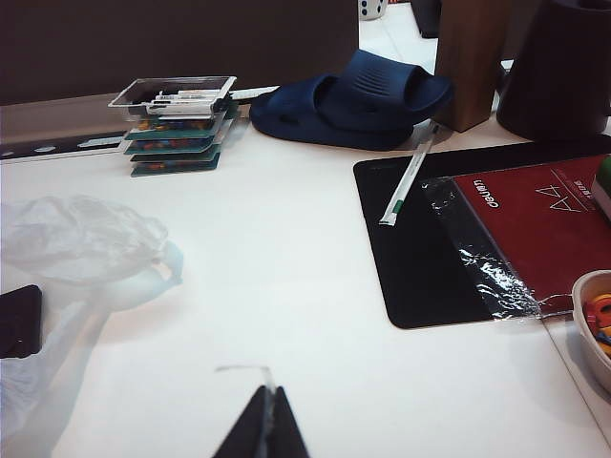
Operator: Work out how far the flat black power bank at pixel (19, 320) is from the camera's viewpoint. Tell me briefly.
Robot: Approximately 43.4 cm.
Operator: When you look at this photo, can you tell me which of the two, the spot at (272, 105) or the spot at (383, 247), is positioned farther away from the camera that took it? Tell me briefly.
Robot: Farther: the spot at (272, 105)
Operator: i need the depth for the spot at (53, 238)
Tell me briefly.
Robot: 44.0 cm or so.
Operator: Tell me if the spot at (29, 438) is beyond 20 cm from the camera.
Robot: Yes.
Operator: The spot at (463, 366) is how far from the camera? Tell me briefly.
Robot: That's 36.8 cm.
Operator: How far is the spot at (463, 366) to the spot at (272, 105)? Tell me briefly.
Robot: Around 48.3 cm, point to point.
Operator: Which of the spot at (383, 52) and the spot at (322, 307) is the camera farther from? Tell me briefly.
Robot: the spot at (383, 52)
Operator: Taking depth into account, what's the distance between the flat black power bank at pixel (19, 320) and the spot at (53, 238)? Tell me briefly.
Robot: ~8.8 cm
